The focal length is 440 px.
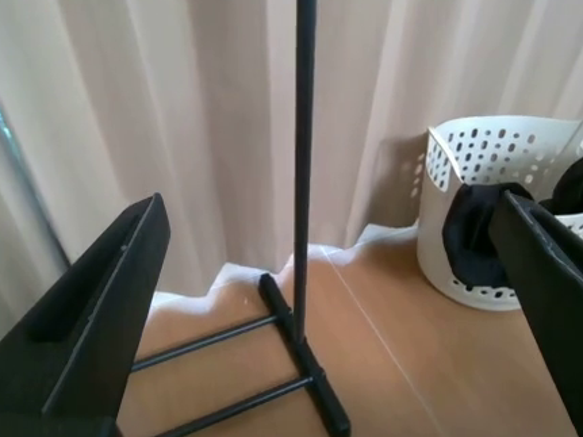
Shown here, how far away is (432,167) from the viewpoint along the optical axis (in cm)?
91.9

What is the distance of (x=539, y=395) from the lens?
86.4 centimetres

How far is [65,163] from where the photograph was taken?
2.265ft

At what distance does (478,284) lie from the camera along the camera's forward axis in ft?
2.705

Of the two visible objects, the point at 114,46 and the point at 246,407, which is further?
the point at 246,407

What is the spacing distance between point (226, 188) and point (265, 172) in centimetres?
10.3

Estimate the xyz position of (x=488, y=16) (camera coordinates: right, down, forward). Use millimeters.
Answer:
(388, -397, 867)

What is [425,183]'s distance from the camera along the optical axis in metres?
0.953

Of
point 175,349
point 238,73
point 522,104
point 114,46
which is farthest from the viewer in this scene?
point 522,104

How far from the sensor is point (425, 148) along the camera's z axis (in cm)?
101.6

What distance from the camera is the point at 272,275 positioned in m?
1.076

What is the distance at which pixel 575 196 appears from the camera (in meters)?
0.817

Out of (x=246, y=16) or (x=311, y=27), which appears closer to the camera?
(x=311, y=27)

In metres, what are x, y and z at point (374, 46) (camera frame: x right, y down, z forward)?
(0.145, -0.303, 0.782)

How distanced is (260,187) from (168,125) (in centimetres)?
23.0

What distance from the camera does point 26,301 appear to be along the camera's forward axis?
2.793 feet

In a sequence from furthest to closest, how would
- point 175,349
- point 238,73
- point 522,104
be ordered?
point 522,104 > point 175,349 > point 238,73

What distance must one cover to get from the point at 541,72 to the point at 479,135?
0.193 meters

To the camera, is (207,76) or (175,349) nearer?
(207,76)

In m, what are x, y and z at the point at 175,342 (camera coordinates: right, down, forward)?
(-0.251, 0.267, 0.955)

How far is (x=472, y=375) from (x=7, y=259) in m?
0.910

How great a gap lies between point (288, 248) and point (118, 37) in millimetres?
596

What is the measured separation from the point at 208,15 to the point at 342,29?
23.5 centimetres
